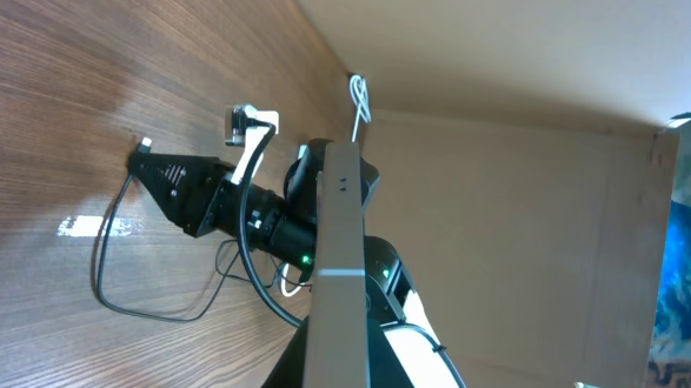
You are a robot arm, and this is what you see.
Of pixel column 688, row 278 and pixel column 133, row 51, the one in front from the camera's view is pixel column 133, row 51.
Of pixel column 143, row 207 and pixel column 268, row 309, the one in front from the camera's view is pixel column 143, row 207.
Of pixel column 111, row 314 and pixel column 615, row 151, the one in front from the camera's view is pixel column 111, row 314.
As far as I can tell, pixel column 304, row 144 is 29 in from the camera.
The 3D distance between pixel column 615, row 151 and pixel column 111, row 314 comes to 43 in.
